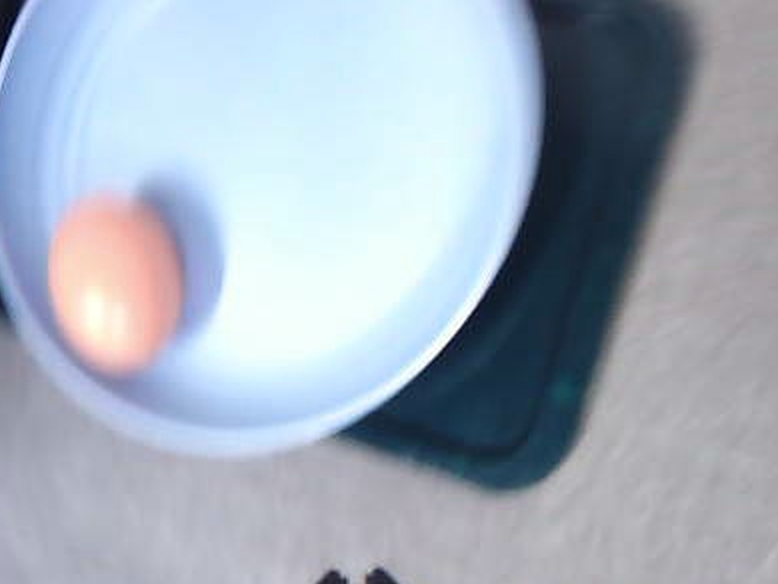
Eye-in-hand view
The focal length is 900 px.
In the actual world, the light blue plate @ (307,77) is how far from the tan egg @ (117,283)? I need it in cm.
Roughly 9.4 cm
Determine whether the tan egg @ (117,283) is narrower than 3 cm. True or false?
False
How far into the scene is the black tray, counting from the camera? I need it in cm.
Roughly 28.7 cm
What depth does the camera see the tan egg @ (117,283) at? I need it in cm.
Roughly 29.3 cm
